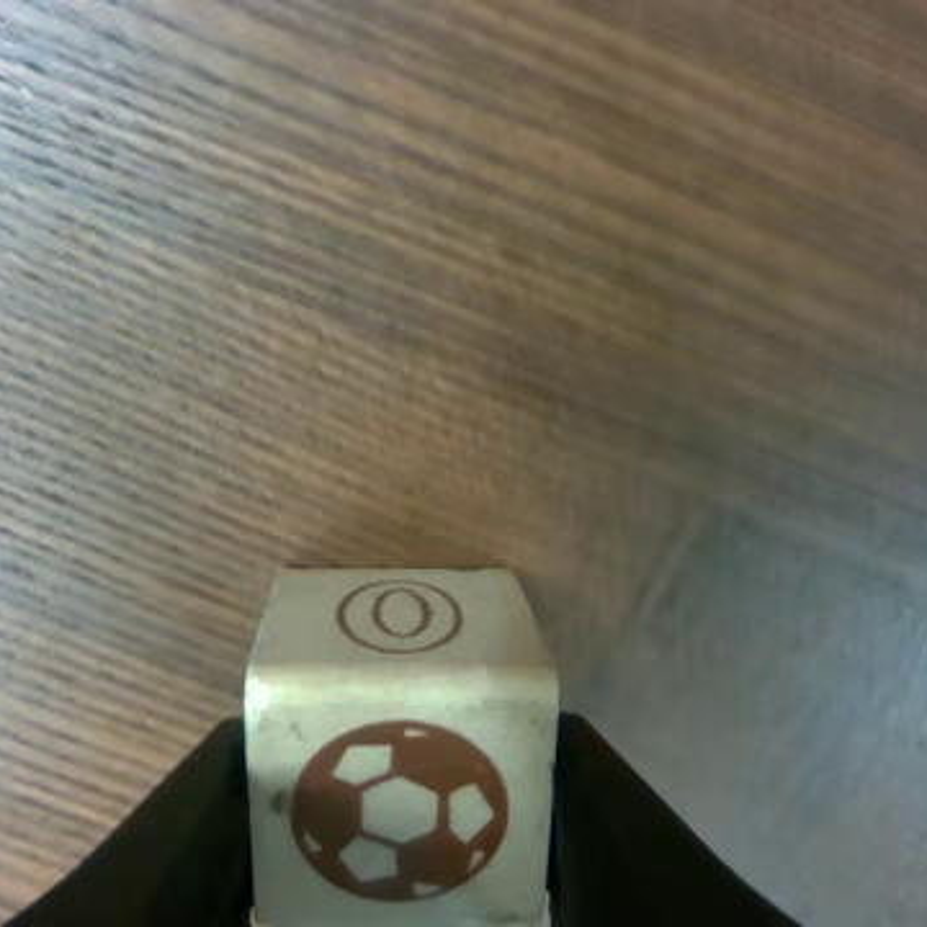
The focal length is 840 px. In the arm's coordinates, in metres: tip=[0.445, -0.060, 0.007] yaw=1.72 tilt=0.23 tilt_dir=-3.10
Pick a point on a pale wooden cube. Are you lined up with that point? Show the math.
Pale wooden cube: pixel (400, 686)
Spot straight below the gripper: (397, 761)
Offset right in the image ≈ -0.001 m
Offset up in the image ≈ 0.015 m
Image right, in the arm's axes = (cos(yaw), sin(yaw)) = (cos(1.72), sin(1.72)) = (-0.149, 0.989)
Image up, in the arm's axes = (-sin(yaw), cos(yaw)) = (-0.989, -0.149)
Move = offset right × image right + offset up × image up = -0.001 × (-0.149, 0.989) + 0.015 × (-0.989, -0.149) = (-0.015, -0.003) m
Goal = tip + move = (0.445, -0.060) + (-0.015, -0.003) = (0.430, -0.063) m
Distance to move = √((-0.015)² + (-0.003)²) = 0.015 m
Lined up (within 0.02 m)? 0.015 < 0.02, so yes
